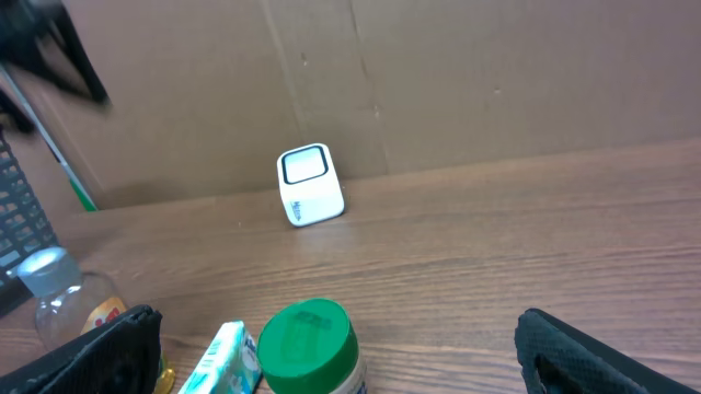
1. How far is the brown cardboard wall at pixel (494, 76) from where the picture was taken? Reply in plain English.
Looks like 53.1 cm.
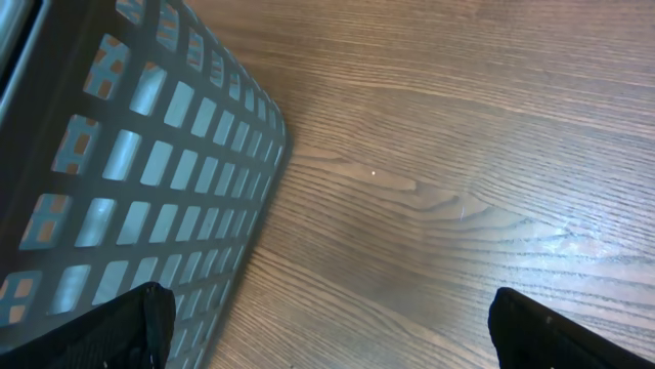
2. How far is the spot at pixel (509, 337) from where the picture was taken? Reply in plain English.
Looks like 8.6 cm.
